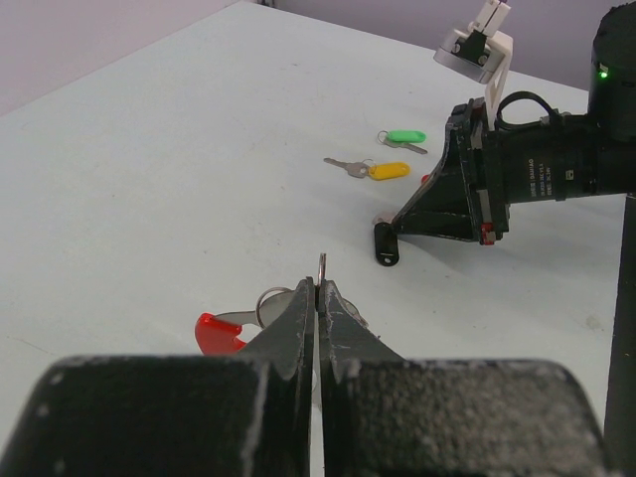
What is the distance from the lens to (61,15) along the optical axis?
498mm

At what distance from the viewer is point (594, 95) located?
0.733ft

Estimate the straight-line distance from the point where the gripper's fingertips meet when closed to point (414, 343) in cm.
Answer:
18.2

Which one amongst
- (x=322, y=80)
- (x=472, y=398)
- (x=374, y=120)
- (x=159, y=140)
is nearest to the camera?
(x=472, y=398)

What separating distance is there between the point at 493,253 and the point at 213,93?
41.3 cm

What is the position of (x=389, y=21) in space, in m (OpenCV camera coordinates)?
(0.126, -0.411, 0.720)

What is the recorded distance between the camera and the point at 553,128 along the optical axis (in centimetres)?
25.6

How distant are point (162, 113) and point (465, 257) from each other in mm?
407

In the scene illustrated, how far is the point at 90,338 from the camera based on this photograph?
0.297m

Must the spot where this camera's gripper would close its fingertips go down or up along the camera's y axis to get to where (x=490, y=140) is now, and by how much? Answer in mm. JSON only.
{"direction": "up", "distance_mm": 86}

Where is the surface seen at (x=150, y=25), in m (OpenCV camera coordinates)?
(-0.272, -0.344, 0.612)

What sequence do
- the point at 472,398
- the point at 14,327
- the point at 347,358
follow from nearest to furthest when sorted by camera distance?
the point at 472,398 → the point at 347,358 → the point at 14,327

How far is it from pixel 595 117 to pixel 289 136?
31.9 cm

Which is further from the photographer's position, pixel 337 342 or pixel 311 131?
pixel 311 131

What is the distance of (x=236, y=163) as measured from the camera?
0.438m

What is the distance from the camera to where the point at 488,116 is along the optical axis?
0.268 m

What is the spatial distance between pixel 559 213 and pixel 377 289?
0.224 meters

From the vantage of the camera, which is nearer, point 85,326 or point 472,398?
point 472,398

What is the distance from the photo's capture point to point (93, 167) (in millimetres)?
427

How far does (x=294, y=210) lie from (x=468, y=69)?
0.202 meters

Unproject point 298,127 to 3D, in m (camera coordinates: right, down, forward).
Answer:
(-0.029, -0.143, 0.487)

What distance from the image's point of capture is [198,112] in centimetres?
50.2

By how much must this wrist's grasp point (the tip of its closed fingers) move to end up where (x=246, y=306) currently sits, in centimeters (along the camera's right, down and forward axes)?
(-5.9, 3.6, 17.0)

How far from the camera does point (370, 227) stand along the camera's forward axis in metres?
0.381

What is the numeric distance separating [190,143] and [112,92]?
0.559 ft

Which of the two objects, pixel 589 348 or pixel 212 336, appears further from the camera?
pixel 589 348

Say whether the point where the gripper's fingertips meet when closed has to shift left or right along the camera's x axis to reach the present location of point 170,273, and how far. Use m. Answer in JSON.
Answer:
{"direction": "left", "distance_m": 0.130}
